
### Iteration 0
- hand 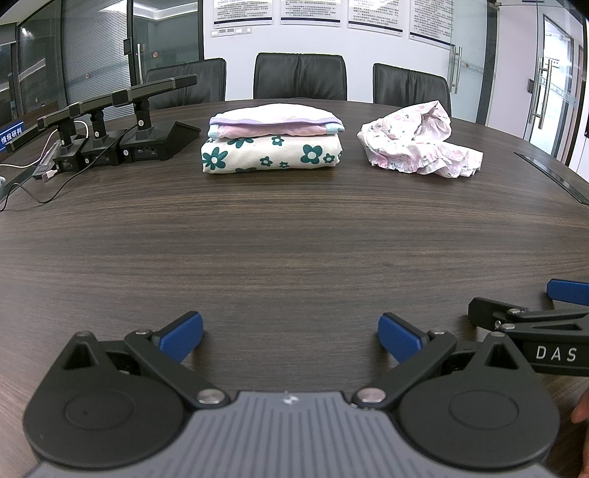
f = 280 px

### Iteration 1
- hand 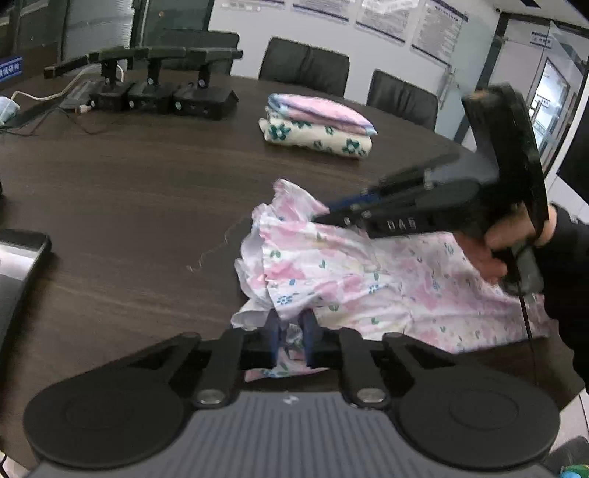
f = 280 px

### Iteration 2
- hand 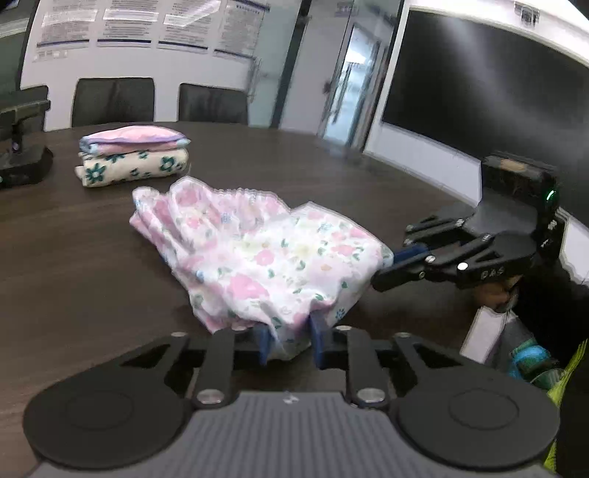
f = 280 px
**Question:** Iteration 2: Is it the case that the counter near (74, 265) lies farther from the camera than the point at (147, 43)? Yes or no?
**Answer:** No.

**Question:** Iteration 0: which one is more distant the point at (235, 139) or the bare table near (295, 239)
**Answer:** The point at (235, 139).

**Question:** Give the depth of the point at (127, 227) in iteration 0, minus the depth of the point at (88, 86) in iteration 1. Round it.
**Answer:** -17 cm.

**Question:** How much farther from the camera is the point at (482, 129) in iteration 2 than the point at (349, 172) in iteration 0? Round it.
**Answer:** 139 cm.

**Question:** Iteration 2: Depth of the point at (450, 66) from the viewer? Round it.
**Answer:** Around 176 cm.

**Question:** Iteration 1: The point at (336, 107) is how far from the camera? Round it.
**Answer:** Around 41 cm.

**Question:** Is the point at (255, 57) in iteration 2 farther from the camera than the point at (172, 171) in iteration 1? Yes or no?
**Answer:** Yes.

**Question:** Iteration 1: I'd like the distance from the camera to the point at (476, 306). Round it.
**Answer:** Around 22 cm.

